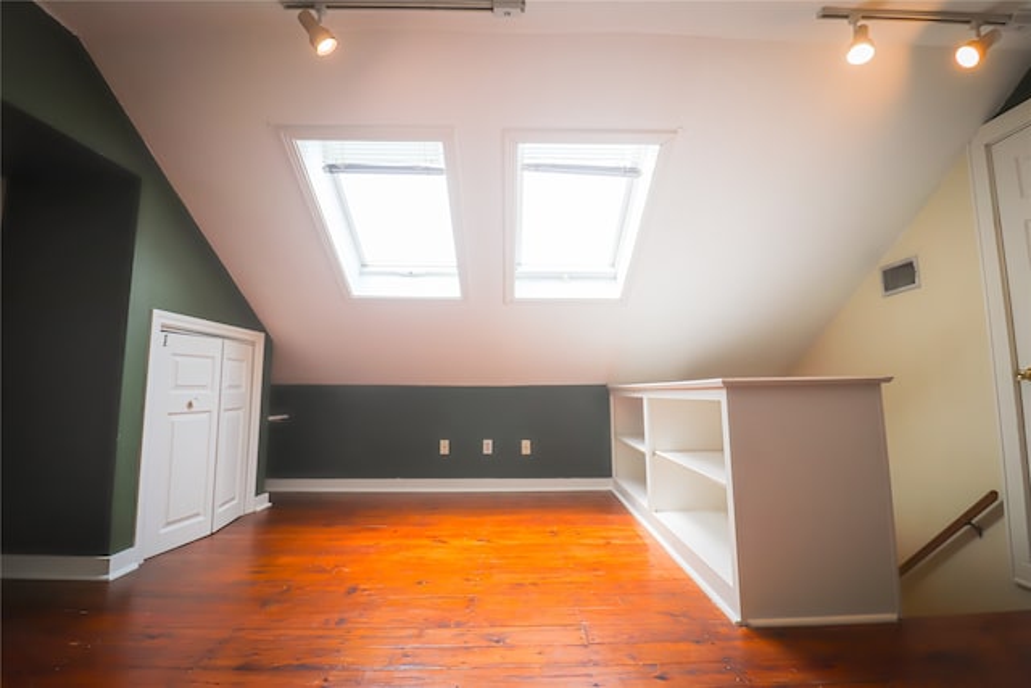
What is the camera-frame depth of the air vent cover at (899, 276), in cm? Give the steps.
Opposite edges: (880, 281), (918, 271)
Real size across the view ≈ 23.0 cm
Size in the image = √((918 − 880)² + (281 − 271)²) = 39 px
Focal length ≈ 430 px
Depth = focal length × real size ÷ size in the image = 430 × 23.0 ÷ 39 = 253.6 cm
